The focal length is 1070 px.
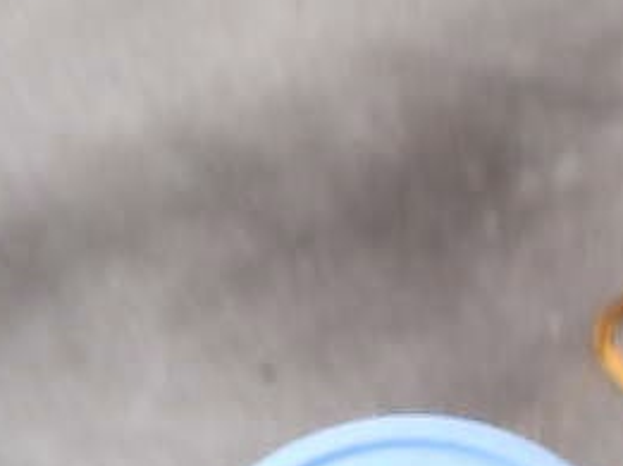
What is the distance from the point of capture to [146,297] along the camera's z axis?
421mm

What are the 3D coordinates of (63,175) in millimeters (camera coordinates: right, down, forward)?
(-104, -23, 470)

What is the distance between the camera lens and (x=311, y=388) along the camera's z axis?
38.0cm

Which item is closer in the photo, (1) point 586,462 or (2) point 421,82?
(1) point 586,462

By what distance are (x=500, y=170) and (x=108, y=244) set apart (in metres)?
0.158

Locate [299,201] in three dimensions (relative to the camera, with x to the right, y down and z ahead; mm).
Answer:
(-5, -12, 430)

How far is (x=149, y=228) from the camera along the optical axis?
441 mm

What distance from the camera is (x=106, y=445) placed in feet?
1.271

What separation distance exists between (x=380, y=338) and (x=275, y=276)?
52 mm

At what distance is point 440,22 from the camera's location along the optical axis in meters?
0.468

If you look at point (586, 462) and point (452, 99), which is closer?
point (586, 462)

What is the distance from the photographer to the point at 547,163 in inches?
16.16

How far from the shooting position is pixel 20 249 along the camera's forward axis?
45.1 cm

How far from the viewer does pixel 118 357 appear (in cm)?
40.8

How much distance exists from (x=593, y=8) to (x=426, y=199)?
0.115 m

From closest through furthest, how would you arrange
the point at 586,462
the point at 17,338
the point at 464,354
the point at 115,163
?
the point at 586,462 → the point at 464,354 → the point at 17,338 → the point at 115,163

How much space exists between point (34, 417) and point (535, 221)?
19.8cm

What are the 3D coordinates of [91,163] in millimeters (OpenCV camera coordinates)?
(-92, -28, 469)

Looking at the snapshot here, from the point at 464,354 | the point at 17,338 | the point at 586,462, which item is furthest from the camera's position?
the point at 17,338

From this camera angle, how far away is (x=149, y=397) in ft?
1.294

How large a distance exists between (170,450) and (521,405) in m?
0.124

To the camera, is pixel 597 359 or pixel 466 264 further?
pixel 466 264

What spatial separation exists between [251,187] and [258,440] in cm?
11.3
